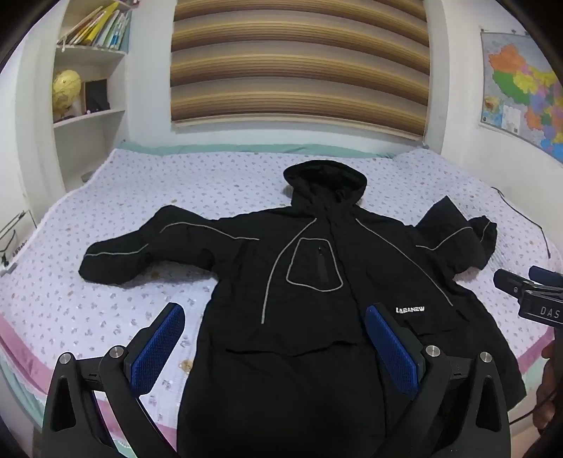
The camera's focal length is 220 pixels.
What's the straight distance from the black jacket at 310,282 over to the point at 314,120? Roughly is fine. (Use None if it's out of view.)
Answer:
770 millimetres.
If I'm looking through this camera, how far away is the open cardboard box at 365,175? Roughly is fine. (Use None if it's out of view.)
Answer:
None
